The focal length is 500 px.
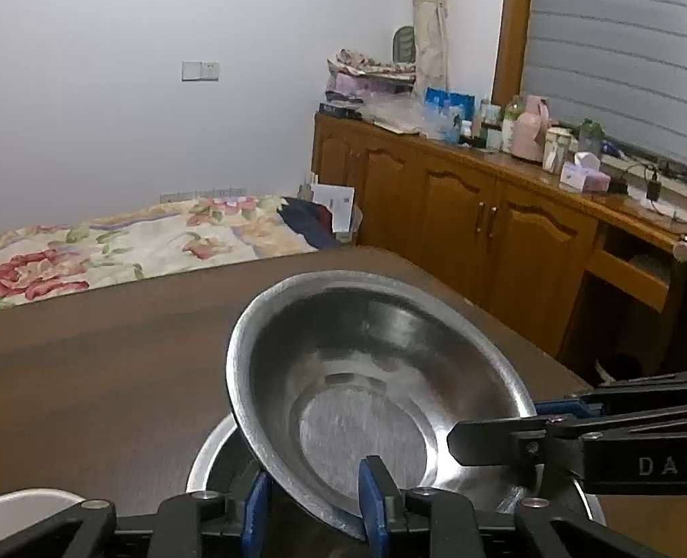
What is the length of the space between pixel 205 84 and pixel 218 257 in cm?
123.9

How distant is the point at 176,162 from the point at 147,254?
3.546ft

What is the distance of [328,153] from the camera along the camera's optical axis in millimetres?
2363

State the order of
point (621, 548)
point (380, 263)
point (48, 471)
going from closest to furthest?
1. point (621, 548)
2. point (48, 471)
3. point (380, 263)

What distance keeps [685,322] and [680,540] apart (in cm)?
54.4

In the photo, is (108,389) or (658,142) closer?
(108,389)

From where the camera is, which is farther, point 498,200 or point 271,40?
point 271,40

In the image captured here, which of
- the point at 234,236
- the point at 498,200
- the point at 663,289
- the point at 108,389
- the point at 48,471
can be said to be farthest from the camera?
the point at 498,200

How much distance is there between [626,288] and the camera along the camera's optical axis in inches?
46.84

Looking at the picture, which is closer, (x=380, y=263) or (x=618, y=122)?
(x=380, y=263)

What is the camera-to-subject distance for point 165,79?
1.972 metres

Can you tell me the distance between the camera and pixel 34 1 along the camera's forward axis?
1517mm

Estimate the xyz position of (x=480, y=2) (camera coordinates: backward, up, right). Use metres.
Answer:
(-1.924, 1.246, 0.604)

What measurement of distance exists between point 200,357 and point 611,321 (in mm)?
1479

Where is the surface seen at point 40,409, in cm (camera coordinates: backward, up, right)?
(-27.7, -7.9, -19.8)

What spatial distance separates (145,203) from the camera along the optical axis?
84.39 inches

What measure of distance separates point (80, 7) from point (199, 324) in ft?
6.468

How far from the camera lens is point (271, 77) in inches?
87.49

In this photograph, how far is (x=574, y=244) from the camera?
52.02 inches

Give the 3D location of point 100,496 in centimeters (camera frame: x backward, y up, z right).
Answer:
(-22.4, -11.1, -12.9)

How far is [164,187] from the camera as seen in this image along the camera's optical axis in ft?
7.093

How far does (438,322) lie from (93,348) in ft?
0.864

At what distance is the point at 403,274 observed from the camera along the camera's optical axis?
1.747 feet
